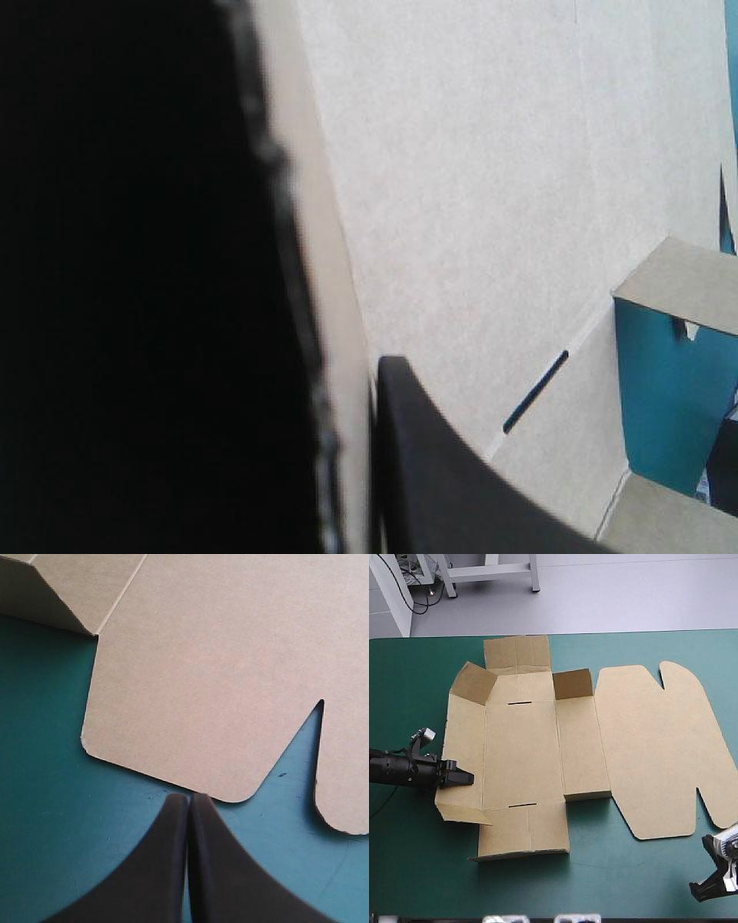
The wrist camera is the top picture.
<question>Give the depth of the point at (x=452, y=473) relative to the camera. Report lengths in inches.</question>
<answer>About 3 in</answer>
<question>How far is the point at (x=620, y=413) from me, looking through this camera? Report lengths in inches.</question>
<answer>About 13 in</answer>
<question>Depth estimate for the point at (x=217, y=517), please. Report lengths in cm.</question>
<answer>About 7 cm</answer>
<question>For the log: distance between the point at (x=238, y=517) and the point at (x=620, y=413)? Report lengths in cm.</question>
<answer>About 31 cm</answer>
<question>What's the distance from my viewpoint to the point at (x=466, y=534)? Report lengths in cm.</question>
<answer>About 6 cm</answer>
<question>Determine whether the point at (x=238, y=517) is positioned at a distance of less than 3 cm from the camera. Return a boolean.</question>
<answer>False</answer>
